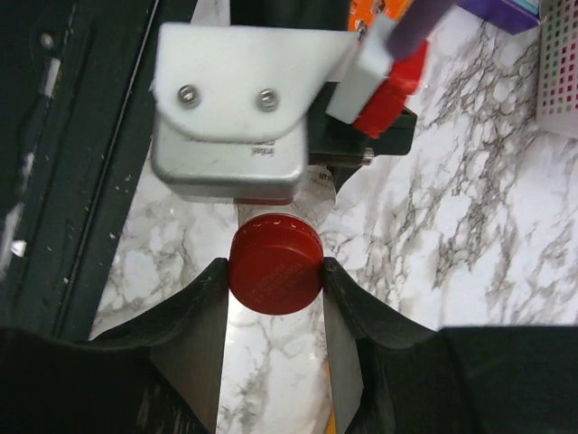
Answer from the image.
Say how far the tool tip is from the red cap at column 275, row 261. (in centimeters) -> 1.5
